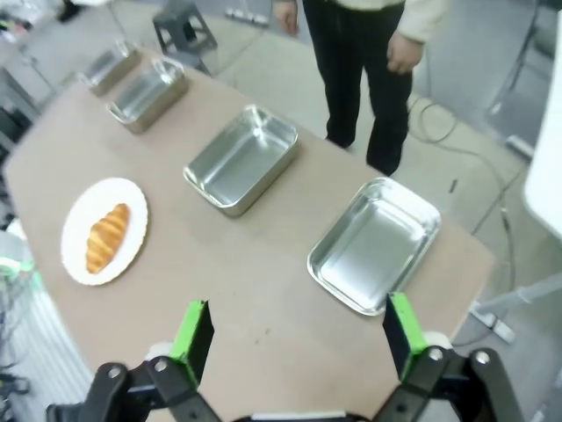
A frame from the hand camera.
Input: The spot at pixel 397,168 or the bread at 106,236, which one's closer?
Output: The bread at 106,236.
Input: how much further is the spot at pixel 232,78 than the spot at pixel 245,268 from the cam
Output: Roughly 149.6 centimetres.
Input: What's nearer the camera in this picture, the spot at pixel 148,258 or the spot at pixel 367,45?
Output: The spot at pixel 148,258.
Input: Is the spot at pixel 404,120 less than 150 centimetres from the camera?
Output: Yes.
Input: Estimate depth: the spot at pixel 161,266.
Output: Roughly 51.4 centimetres.
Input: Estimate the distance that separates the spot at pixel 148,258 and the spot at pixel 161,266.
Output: Roughly 3.3 centimetres.
